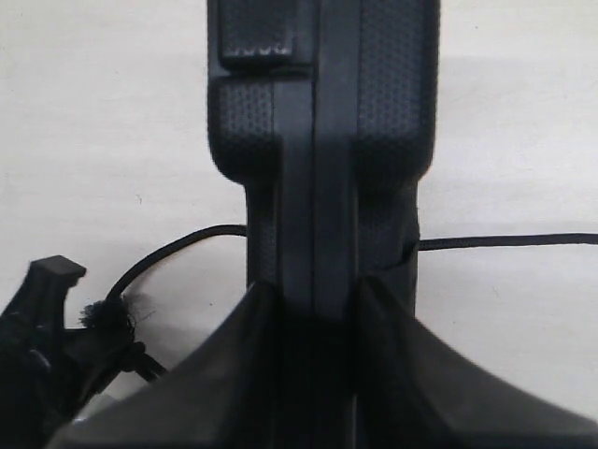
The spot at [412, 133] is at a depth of 109 mm.
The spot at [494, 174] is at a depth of 305 mm.
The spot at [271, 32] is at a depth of 110 mm.
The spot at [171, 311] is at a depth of 336 mm.
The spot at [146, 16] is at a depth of 333 mm.
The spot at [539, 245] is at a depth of 302 mm.
